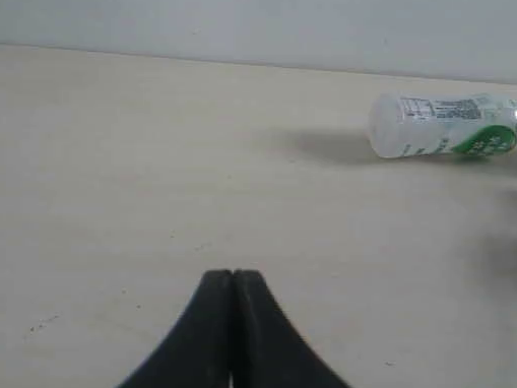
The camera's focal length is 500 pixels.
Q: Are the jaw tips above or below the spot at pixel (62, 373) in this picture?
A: above
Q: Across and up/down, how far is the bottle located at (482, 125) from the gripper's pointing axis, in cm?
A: right by 23.7 cm, then down by 5.3 cm
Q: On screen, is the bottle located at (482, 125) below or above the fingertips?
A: above
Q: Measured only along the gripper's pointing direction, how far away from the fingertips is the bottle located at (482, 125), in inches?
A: 14.4 in
